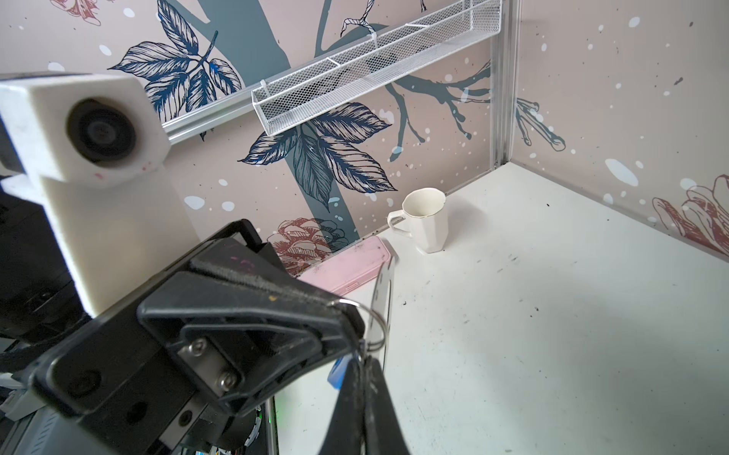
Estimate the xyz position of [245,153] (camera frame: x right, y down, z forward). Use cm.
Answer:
(-23.8, -14.0, 51.5)

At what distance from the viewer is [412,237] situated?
1.777 feet

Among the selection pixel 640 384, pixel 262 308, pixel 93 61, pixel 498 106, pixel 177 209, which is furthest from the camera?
pixel 498 106

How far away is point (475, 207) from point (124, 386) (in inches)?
24.79

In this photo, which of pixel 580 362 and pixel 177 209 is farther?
pixel 580 362

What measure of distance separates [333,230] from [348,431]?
2.038 ft

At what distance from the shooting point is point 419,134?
2.074 feet

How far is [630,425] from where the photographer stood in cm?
29.6

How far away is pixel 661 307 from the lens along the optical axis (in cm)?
36.4

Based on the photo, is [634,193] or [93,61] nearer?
[93,61]

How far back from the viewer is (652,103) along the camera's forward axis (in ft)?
1.35

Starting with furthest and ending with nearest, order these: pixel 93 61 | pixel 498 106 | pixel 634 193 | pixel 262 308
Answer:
pixel 498 106
pixel 634 193
pixel 93 61
pixel 262 308

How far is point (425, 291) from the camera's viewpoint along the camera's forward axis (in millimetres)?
494

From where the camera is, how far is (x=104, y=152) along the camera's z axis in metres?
0.09

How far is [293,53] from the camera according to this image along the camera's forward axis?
1.509 feet

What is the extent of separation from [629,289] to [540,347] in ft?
0.55

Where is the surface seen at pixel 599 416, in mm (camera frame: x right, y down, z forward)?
(280, 211, 309)

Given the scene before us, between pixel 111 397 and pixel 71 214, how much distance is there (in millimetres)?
62

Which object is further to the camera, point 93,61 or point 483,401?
point 93,61

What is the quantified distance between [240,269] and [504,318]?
434 mm

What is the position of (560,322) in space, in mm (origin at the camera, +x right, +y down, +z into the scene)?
(295, 134, 389)

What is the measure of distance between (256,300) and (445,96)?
64.7cm

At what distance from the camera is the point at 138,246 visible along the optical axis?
0.11m
